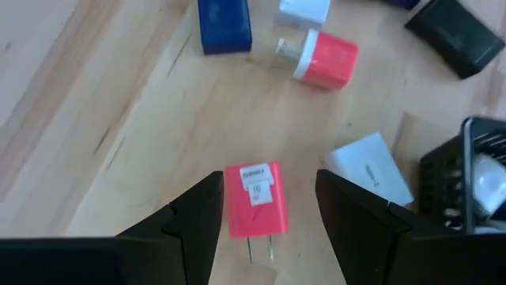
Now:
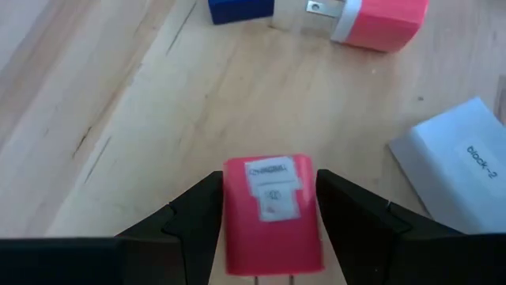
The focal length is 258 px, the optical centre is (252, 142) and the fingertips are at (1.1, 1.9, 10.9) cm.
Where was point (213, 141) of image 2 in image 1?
[201, 145]
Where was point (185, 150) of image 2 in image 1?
[181, 151]
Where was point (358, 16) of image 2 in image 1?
[310, 65]
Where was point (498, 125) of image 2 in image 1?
[387, 154]
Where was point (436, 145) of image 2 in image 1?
[347, 162]
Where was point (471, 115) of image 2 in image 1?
[372, 145]
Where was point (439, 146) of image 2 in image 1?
[349, 163]
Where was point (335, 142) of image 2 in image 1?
[288, 152]
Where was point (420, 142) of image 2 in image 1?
[337, 161]
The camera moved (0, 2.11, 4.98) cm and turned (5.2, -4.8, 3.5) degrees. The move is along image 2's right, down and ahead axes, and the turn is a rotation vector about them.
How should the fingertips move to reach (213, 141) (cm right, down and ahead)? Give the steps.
In image 1: (201, 145)
Lens distortion: small
Corrected for the turn = (201, 145) rotated by (-5.2, 4.8, -3.5) degrees = (224, 171)
Parallax in y = 171 - 141 = 30 px
Pixels from centre = 171 - 142 = 29 px
Depth = (focal length * move down - pixels from centre * move ahead) / parallax = (258 * 2.11 - 29 * 4.98) / 30 = (544.38 - 144.42) / 30 = 399.96 / 30 = 13.3 cm
Right of the camera = (x - centre x) * depth / focal length = (213 - 252) * 13.3 / 258 = -2.0 cm
Down from the camera = (y - centre y) * depth / focal length = (141 - 142) * 13.3 / 258 = -0.1 cm
From the fingertips = (right, down, depth) - fingertips = (-2.0, -0.1, 13.3) - (1.1, 1.9, 10.9) = (-3.1, -2.0, 2.4) cm
Between the fingers? no
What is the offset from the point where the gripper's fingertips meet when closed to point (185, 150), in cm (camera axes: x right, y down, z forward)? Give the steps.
In image 1: (181, 151)
Lens distortion: small
Corrected for the turn = (181, 151) rotated by (-5.2, 4.8, -3.5) degrees = (205, 178)
Parallax in y = 178 - 150 = 28 px
Pixels from centre = 178 - 142 = 36 px
Depth = (focal length * move down - pixels from centre * move ahead) / parallax = (258 * 2.11 - 36 * 4.98) / 28 = (544.38 - 179.28) / 28 = 365.1 / 28 = 13.0 cm
Right of the camera = (x - centre x) * depth / focal length = (185 - 252) * 13.0 / 258 = -3.4 cm
Down from the camera = (y - centre y) * depth / focal length = (150 - 142) * 13.0 / 258 = 0.4 cm
From the fingertips = (right, down, depth) - fingertips = (-3.4, 0.4, 13.0) - (1.1, 1.9, 10.9) = (-4.5, -1.5, 2.1) cm
Between the fingers? no
